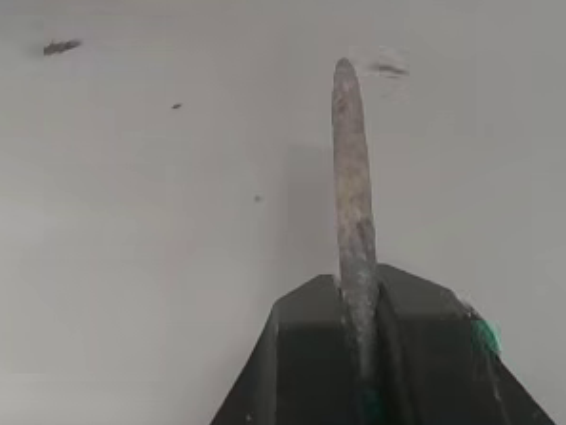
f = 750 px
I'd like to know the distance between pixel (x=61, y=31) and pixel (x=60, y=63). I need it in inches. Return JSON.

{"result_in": 0.3}

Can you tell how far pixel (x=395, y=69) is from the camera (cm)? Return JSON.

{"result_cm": 13.8}

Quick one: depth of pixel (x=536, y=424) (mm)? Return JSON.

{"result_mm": 66}

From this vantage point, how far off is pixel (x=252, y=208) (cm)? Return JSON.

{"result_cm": 12.2}

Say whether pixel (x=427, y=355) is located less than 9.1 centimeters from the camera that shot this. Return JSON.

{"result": true}

